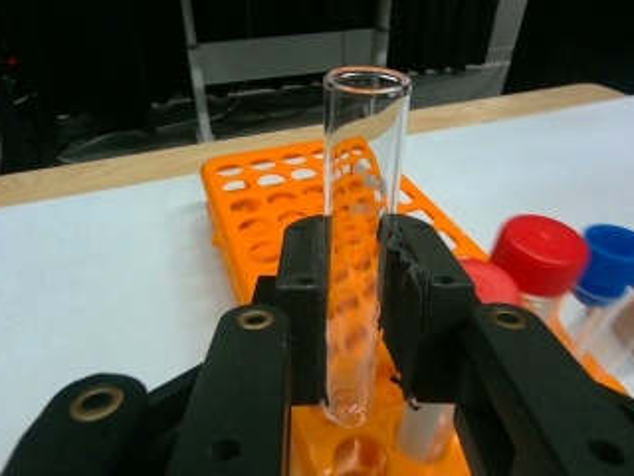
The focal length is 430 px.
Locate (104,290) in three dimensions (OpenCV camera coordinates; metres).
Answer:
(-0.131, 0.032, 0.264)

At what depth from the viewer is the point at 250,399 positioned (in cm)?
5.4

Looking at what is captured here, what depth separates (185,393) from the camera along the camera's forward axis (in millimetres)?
69

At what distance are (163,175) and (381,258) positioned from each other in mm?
364

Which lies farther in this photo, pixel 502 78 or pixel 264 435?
pixel 502 78

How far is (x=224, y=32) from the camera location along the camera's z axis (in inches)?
71.17

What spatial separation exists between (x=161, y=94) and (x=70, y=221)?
194.7 cm

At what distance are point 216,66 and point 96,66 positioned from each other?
429 millimetres

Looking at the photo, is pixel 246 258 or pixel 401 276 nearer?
pixel 401 276

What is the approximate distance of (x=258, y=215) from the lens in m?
0.247

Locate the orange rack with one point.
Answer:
(292,213)

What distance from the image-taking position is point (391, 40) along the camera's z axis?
2.238 metres

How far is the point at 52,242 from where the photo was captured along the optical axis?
0.980ft

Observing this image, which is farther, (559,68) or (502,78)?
(502,78)

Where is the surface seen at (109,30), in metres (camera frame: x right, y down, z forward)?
(-0.688, -0.688, 1.419)

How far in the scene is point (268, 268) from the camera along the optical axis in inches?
8.30

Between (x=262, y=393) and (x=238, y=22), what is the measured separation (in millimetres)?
2011

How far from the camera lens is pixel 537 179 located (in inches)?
14.84
